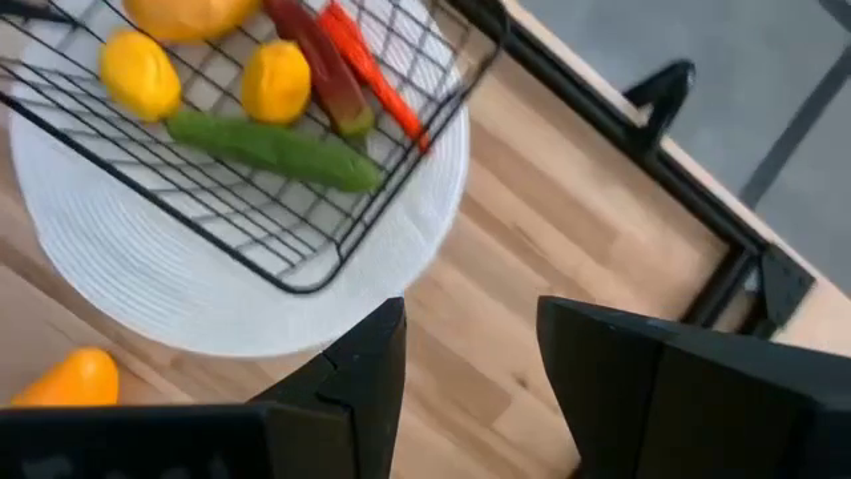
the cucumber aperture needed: 4 cm
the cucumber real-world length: 17 cm
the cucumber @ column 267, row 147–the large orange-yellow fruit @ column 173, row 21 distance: 11 cm
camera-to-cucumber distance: 33 cm
